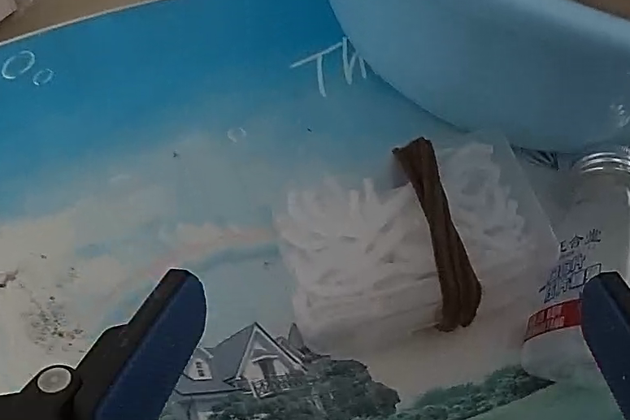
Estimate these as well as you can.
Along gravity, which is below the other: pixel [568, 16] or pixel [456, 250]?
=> Pixel [456, 250]
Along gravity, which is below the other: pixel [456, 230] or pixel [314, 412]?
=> Pixel [314, 412]
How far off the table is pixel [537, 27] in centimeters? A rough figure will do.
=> Around 9 cm
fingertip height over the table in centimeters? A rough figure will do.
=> Around 3 cm
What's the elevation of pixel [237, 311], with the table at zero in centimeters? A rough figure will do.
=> Around 0 cm
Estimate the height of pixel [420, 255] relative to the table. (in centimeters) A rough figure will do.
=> Around 3 cm
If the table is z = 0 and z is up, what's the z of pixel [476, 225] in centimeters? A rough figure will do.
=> Around 3 cm
